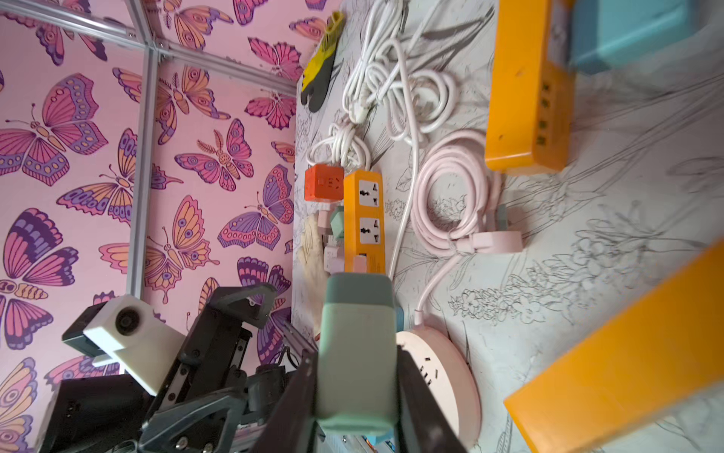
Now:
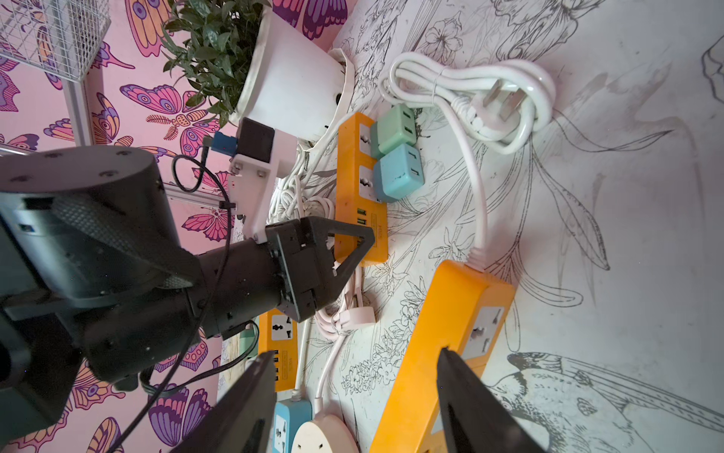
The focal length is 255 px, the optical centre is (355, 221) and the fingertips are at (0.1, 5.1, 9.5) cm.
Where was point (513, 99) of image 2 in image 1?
out of view
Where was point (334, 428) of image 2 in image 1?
[441, 344]
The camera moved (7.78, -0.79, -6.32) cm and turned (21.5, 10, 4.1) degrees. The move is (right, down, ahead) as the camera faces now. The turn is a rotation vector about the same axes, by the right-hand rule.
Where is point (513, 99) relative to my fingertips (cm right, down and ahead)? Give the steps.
Match in image 1: out of view, so can't triangulate
Depth by eye ~ 16.5 cm
Right of the camera ~ 10.3 cm
Down from the camera ~ -7.4 cm
From the fingertips = (right, down, depth) - fingertips = (10.3, -7.4, 16.5) - (0.1, 5.1, 9.5) = (10.2, -12.5, 7.0) cm
Would the fingertips close on that exact spot? no
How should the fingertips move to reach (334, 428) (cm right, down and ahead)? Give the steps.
Match in image 1: (441, 344)
Lens distortion: small
Corrected for the turn = (441, 344) rotated by (-21.5, -10, -4.1) degrees = (426, 476)
Shift in x = 426 - 334 = 92 px
Pixels from centre = 426 - 355 = 71 px
Depth = (focal length * move right - pixels from centre * move ahead) / shift = (255 * 7.78 - 71 * (-6.32)) / 92 = (1983.9 - (-448.72)) / 92 = 2432.62 / 92 = 26.4 cm
Right of the camera ~ -2.1 cm
Down from the camera ~ 20.0 cm
From the fingertips = (right, down, depth) - fingertips = (-2.1, 20.0, 26.4) - (0.1, 5.1, 9.5) = (-2.2, 14.9, 16.9) cm
Would the fingertips close on that exact spot? no
